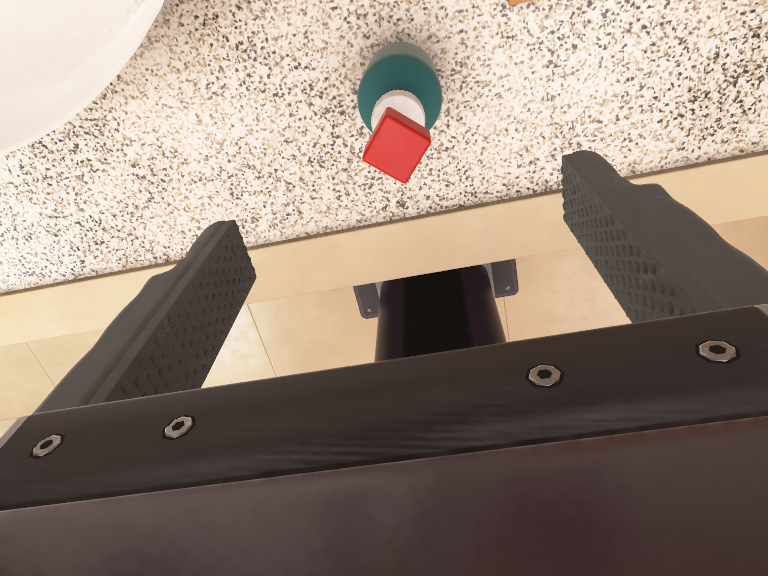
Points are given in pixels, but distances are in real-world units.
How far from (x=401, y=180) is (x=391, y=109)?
3.5 centimetres

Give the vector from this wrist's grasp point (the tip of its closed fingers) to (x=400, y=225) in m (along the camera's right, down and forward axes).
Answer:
(0.011, -0.036, 0.322)

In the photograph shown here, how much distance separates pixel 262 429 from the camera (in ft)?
0.232

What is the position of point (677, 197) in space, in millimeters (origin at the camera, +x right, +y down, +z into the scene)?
(266, -82, 482)

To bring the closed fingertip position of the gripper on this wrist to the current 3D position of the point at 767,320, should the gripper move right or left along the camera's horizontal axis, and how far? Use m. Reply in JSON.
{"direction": "right", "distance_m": 0.044}

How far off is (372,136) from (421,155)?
2.6cm

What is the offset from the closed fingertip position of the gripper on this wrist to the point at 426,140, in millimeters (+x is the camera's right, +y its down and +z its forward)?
(16, -48, 73)

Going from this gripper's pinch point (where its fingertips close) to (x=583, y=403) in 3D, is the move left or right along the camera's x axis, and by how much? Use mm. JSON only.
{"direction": "right", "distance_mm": 18}

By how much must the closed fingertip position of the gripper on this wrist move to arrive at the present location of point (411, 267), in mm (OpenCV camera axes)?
(22, 3, 344)

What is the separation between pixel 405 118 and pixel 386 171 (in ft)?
0.093

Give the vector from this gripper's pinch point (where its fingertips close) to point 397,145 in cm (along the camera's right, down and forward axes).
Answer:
(0.2, -4.6, 7.4)

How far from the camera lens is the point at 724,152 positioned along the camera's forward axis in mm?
471

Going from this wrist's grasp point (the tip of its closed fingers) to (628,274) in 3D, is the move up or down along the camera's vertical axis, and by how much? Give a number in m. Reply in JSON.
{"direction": "down", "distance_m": 0.020}

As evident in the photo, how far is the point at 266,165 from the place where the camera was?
1.616 feet

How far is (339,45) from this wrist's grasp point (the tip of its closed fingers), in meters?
0.314

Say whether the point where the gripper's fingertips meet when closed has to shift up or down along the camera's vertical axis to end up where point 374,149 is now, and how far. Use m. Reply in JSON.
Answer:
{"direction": "up", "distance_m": 0.044}

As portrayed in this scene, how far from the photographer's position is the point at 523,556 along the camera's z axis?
47mm

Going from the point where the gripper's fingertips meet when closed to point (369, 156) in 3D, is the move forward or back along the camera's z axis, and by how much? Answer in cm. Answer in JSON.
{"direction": "forward", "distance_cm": 7.8}

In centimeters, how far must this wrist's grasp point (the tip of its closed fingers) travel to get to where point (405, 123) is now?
9.1

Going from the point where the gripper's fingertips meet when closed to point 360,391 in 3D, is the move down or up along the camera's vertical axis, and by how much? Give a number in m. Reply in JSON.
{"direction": "down", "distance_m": 0.038}
